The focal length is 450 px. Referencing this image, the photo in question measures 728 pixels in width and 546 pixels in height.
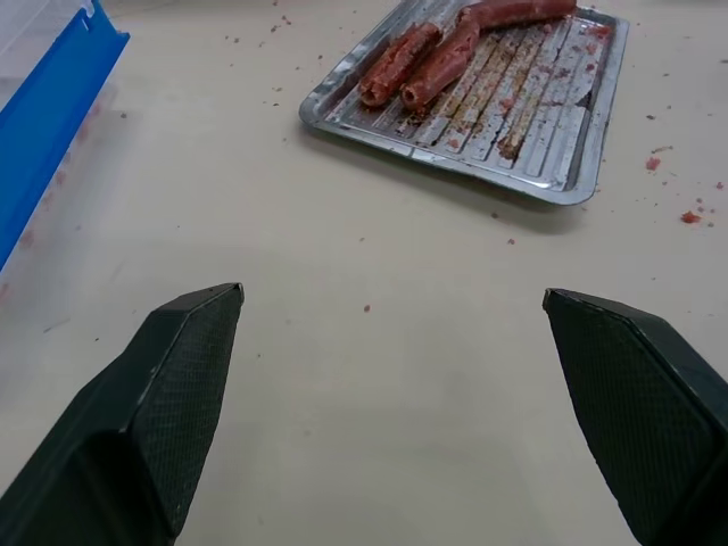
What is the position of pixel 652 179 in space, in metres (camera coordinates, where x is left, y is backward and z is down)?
(-0.131, -0.198, -0.044)

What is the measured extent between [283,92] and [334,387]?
0.165 m

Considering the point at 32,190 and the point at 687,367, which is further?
the point at 32,190

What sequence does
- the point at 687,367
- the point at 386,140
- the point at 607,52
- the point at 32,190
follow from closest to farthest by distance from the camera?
the point at 687,367 < the point at 32,190 < the point at 386,140 < the point at 607,52

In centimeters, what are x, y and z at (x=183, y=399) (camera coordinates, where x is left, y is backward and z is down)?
(2.8, -7.0, 1.9)

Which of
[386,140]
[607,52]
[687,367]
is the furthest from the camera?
[607,52]

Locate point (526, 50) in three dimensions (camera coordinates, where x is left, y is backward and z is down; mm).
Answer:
(-100, -265, -136)

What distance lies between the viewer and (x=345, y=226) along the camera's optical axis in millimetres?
178

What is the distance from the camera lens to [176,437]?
0.067 metres

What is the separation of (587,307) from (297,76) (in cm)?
20.9

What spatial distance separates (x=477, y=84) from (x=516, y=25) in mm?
75

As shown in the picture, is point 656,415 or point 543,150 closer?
point 656,415

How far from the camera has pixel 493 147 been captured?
0.686 ft

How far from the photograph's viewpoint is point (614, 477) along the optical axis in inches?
2.91

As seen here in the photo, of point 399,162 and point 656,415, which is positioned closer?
point 656,415

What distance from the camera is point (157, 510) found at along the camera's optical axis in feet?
0.204

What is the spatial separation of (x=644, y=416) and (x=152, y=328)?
3.06 inches

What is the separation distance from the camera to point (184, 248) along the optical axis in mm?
168

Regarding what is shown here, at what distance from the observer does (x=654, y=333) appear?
0.232 ft

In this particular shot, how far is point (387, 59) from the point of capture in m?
0.237

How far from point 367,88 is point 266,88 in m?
0.054

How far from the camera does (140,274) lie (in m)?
0.160

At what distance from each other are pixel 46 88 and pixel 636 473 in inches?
8.34
